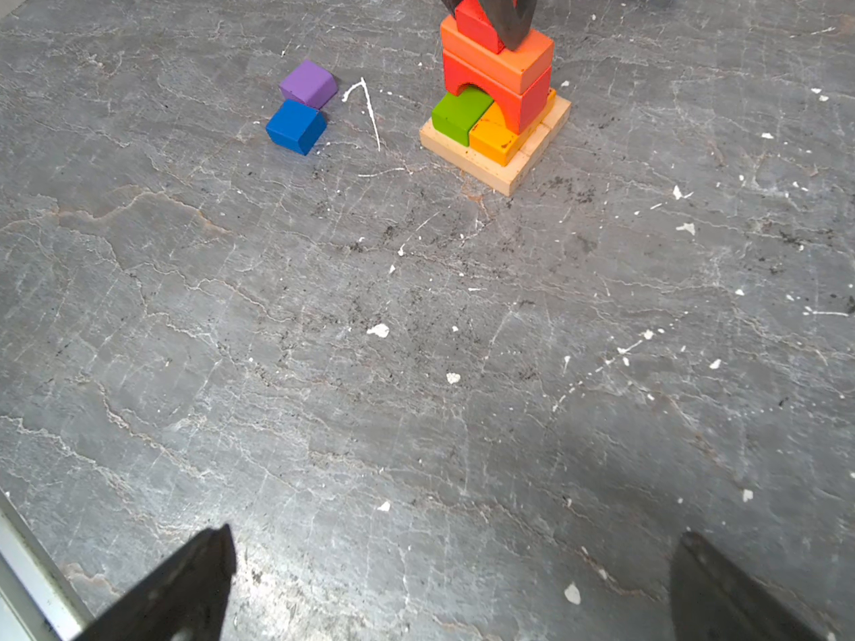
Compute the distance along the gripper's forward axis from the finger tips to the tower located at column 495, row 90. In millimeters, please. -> Estimated 225 mm.
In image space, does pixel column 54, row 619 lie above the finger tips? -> No.
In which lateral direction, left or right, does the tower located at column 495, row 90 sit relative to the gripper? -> The answer is right.
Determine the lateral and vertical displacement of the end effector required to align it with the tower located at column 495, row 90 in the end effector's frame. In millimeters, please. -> Go 30 mm right and 66 mm up.
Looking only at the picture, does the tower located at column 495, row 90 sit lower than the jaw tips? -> No.
